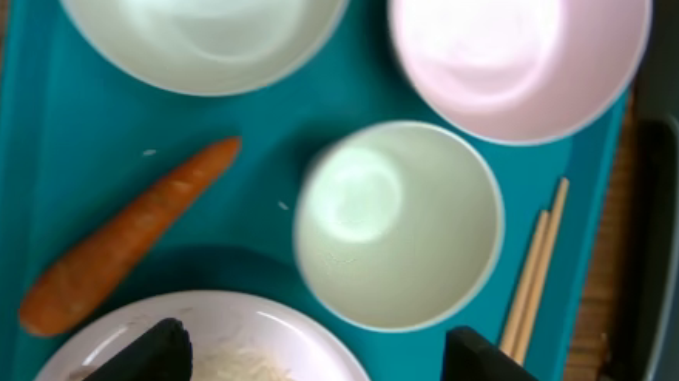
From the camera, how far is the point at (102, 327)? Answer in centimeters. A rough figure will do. 23
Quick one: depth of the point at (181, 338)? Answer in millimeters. 91
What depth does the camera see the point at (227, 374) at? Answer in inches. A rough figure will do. 10
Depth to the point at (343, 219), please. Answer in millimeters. 261
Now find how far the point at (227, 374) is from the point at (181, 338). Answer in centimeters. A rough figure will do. 18
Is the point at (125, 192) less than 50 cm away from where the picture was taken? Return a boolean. True
